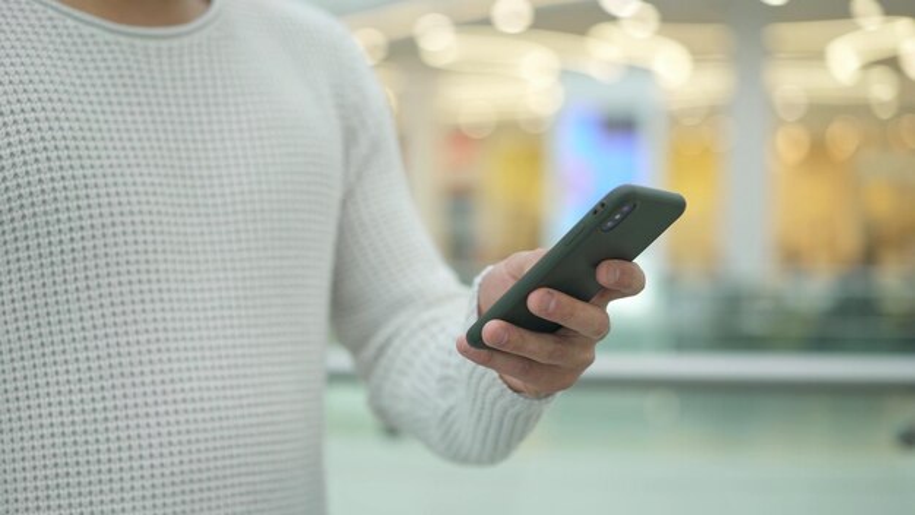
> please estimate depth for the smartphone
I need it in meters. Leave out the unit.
0.956
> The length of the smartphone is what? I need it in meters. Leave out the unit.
0.140
